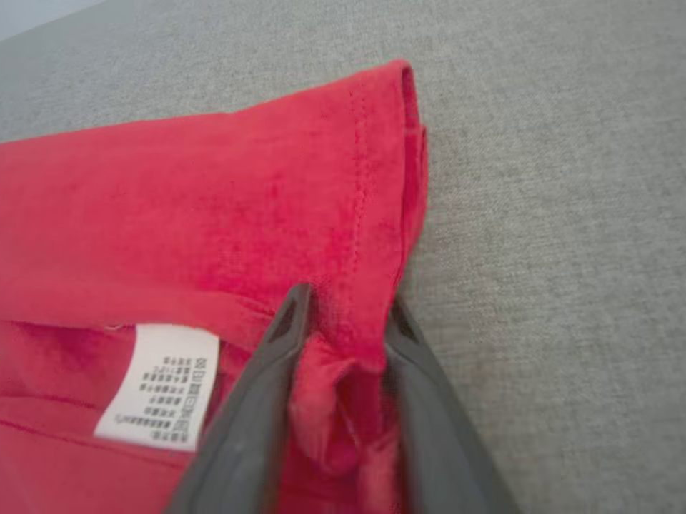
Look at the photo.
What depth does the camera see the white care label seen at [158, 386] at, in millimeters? 97 millimeters
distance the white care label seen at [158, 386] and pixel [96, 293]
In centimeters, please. 4.3 centimeters
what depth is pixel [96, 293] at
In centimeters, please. 11.6 centimeters
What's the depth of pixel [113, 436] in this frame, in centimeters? 9.1 centimeters
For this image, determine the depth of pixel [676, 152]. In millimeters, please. 97 millimeters
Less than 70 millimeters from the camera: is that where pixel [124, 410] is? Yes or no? No
